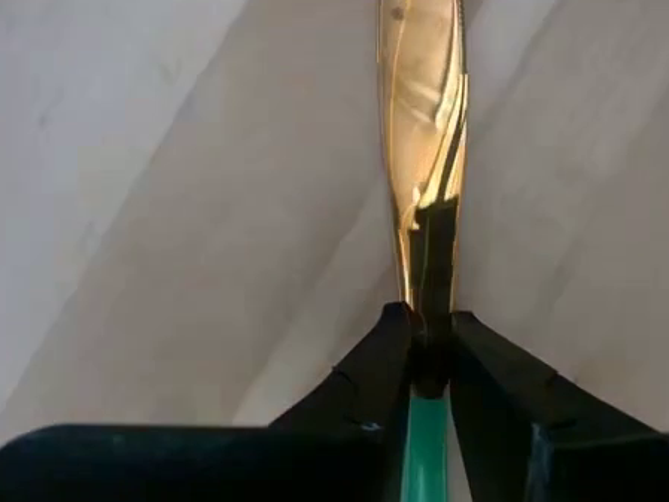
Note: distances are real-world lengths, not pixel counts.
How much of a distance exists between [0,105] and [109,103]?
0.026 meters

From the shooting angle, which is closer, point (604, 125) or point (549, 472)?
point (549, 472)

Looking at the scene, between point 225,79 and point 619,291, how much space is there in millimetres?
103

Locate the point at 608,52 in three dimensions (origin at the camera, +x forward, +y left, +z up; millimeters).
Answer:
(106, -63, 46)

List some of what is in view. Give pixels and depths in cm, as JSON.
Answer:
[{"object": "teal handle", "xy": [425, 453], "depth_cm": 10.3}, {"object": "gold blade", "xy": [426, 128], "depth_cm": 10.4}]

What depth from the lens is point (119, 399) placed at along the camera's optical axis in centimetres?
11.5

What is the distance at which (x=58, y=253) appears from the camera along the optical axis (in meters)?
0.116

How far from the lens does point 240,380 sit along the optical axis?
11.3 cm

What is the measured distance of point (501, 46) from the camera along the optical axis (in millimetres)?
108

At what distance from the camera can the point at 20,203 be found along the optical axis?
4.59 inches

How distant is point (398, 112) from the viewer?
105mm

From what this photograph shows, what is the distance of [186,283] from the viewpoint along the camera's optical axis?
0.114 m

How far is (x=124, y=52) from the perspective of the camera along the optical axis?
114 mm

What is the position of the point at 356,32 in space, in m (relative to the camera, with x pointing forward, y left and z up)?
(0.110, -0.005, 0.050)

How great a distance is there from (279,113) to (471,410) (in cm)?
7.6

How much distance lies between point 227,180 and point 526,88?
72 mm

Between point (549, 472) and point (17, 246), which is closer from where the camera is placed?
point (549, 472)
